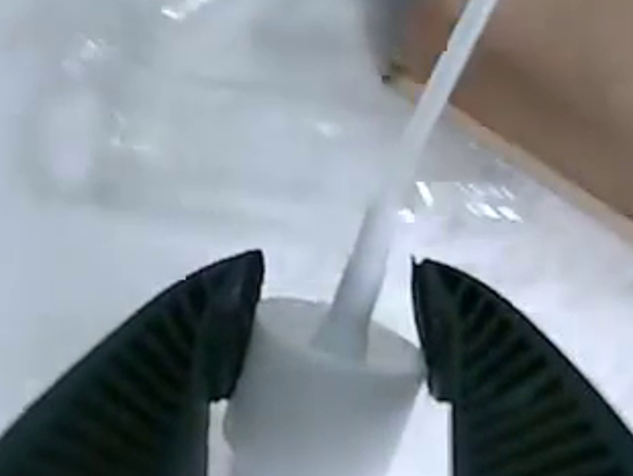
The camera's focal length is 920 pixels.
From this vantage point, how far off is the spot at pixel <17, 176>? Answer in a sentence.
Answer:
Its depth is about 27.0 centimetres.
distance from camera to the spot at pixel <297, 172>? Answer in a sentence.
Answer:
The spot at pixel <297, 172> sits about 26.6 centimetres away.
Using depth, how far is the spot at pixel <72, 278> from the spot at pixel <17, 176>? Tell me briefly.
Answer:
Just about 3.3 centimetres.
